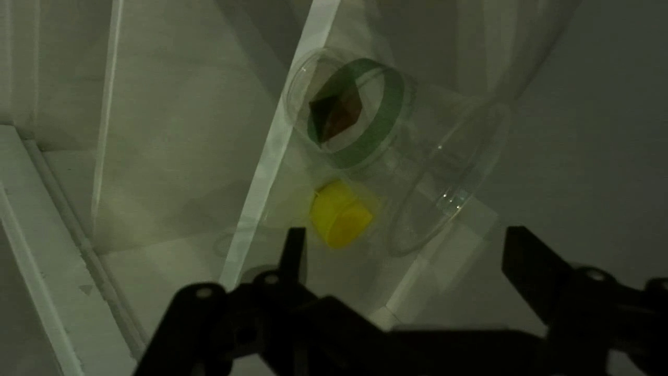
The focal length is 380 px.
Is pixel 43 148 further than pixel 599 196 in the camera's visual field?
Yes

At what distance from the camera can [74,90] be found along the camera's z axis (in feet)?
2.175

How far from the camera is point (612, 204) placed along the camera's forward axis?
1.483 ft

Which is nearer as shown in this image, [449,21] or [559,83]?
[449,21]

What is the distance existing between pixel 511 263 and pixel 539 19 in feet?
1.172

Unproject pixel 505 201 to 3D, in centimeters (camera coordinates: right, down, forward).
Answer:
(24.0, 1.6, 54.4)

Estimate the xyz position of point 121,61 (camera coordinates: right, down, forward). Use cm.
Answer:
(-24.3, -14.5, 43.2)

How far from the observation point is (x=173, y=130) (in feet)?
1.711

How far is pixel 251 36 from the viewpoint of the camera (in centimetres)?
51.4

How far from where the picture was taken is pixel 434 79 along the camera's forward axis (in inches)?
12.69

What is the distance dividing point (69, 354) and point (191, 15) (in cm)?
39.1

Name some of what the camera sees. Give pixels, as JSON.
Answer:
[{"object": "green band", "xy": [389, 113]}]

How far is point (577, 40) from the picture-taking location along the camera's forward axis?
0.447 m

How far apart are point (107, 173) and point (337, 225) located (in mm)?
356

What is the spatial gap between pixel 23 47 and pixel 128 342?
0.514 meters

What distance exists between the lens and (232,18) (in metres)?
0.484

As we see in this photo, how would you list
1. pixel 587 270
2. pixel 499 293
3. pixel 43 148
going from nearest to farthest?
1. pixel 587 270
2. pixel 499 293
3. pixel 43 148

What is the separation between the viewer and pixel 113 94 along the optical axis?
17.57 inches
